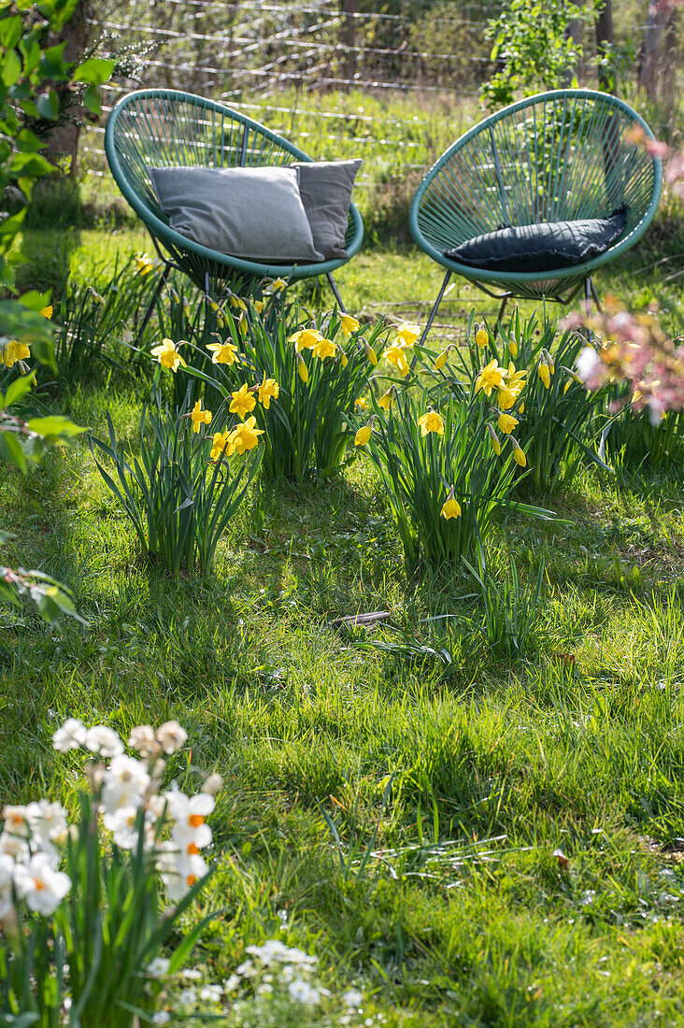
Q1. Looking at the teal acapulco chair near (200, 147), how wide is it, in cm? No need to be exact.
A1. 71 centimetres

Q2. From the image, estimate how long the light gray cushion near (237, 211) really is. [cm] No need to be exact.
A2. 50 centimetres

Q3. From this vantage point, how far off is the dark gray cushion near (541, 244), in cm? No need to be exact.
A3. 319 centimetres

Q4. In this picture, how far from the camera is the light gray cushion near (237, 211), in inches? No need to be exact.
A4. 129 inches

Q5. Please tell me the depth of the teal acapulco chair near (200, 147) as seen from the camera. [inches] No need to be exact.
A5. 150 inches

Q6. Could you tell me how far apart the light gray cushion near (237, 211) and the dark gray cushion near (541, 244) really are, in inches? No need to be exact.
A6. 32 inches

